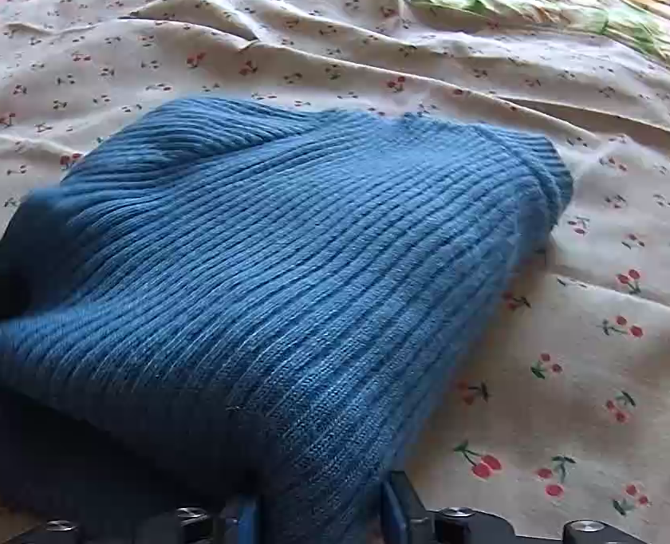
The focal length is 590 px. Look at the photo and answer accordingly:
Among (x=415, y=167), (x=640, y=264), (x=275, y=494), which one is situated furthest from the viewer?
(x=640, y=264)

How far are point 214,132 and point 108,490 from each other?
14.6cm

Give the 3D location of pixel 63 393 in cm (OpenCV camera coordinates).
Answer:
(-7.6, 3.2, 15.2)

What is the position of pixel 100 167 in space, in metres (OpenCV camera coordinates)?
(-0.088, -0.041, 0.210)

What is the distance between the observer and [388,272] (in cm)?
17.6

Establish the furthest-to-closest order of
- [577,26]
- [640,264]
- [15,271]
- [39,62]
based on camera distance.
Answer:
[577,26] → [39,62] → [640,264] → [15,271]

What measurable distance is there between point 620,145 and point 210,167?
10.84 inches

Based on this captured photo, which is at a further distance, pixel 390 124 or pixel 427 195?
pixel 390 124

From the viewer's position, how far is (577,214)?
0.303 meters

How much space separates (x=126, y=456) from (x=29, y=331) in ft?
0.167

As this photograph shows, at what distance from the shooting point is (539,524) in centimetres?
17.4

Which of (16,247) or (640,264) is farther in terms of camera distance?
(640,264)

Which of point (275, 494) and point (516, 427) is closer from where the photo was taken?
point (275, 494)

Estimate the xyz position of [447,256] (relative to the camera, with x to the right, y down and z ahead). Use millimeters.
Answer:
(37, -5, 195)

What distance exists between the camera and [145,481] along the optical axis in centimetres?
14.8

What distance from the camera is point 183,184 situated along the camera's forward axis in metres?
0.210

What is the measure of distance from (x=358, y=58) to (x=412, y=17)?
0.141 m

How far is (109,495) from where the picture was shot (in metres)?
0.147

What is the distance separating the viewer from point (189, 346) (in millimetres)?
150

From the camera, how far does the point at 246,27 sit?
458 mm

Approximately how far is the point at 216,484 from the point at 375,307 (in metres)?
0.062

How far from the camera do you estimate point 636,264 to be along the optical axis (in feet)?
0.885

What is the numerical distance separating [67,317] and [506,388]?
6.14 inches
